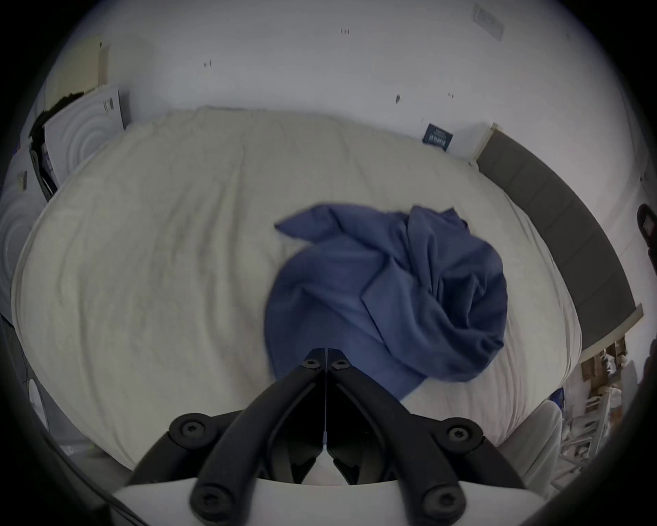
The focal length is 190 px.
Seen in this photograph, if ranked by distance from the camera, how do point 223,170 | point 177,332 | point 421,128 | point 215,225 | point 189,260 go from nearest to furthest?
point 177,332 < point 189,260 < point 215,225 < point 223,170 < point 421,128

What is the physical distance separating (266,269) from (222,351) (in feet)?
0.32

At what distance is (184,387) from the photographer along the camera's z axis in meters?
0.12

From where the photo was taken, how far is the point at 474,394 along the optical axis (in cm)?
16.3

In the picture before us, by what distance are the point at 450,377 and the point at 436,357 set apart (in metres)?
0.04

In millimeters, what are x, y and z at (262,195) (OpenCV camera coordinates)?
(-100, -104, 272)

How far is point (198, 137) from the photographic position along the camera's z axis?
1.237 ft

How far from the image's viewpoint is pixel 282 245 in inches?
8.98

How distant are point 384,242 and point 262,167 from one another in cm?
25.8

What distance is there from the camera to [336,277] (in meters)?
0.21

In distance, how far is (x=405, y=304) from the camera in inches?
7.33

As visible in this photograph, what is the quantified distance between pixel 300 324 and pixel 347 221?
135 millimetres

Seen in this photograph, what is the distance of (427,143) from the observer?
0.89 meters

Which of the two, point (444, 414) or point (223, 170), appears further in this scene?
point (223, 170)

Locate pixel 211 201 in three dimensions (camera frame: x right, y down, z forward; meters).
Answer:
(-0.172, -0.091, 0.244)

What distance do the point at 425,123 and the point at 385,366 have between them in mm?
1173

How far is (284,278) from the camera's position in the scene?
0.20 metres

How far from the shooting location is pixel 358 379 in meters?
0.07

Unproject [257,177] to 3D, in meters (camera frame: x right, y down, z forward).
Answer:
(-0.121, -0.146, 0.295)

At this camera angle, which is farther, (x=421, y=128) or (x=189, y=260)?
(x=421, y=128)

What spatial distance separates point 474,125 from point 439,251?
46.97 inches

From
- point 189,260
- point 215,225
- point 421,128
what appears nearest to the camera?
point 189,260

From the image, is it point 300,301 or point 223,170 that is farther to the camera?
point 223,170
